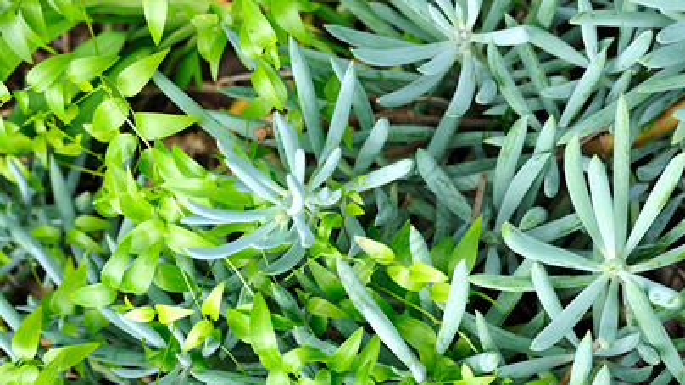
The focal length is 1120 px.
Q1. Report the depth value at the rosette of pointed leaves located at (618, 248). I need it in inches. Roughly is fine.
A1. 21 in

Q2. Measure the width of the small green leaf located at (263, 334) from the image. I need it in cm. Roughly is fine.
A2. 1 cm

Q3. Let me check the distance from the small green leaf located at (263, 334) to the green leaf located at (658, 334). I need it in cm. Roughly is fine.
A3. 19 cm

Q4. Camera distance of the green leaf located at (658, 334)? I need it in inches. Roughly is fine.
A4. 21 in

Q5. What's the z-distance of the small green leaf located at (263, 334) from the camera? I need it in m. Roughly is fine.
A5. 0.53 m

